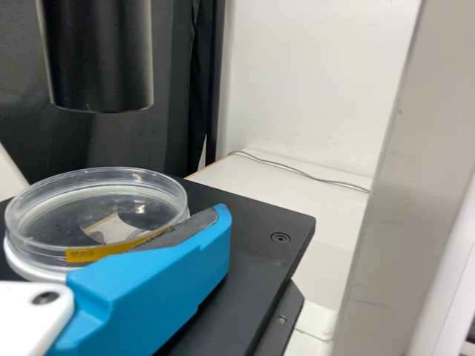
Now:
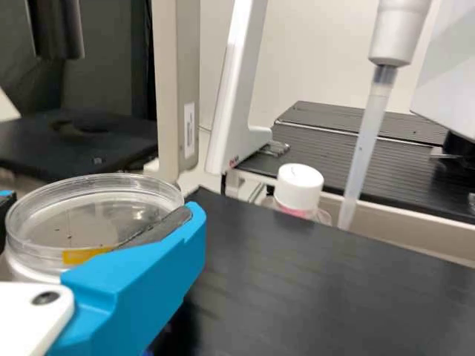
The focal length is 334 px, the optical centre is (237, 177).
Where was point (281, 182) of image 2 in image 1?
out of view
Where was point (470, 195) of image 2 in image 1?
out of view
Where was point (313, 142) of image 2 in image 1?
out of view
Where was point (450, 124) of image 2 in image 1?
out of view
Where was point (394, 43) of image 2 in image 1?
out of view
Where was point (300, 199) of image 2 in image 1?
out of view
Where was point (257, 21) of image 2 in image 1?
out of view
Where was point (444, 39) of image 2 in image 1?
out of view
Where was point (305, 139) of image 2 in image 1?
out of view
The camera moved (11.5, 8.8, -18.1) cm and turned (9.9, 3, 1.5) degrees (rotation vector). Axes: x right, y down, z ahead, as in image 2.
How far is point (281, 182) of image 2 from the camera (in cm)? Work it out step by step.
Match in image 1: out of view, so can't triangulate
Depth ~ 29.4 cm
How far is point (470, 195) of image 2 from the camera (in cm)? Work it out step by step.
Match in image 1: out of view, so can't triangulate
Depth ~ 35.3 cm
